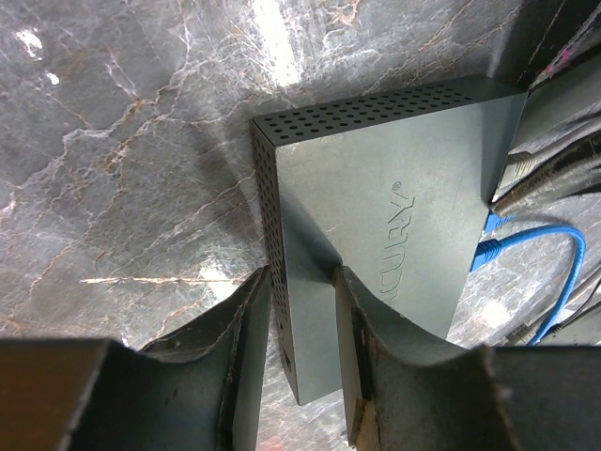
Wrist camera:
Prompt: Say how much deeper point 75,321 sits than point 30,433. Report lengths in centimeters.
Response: 11.4 centimeters

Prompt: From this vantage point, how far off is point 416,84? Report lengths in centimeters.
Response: 14.2 centimeters

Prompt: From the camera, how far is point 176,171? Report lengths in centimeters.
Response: 12.4 centimeters

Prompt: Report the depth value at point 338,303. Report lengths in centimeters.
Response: 14.0 centimeters

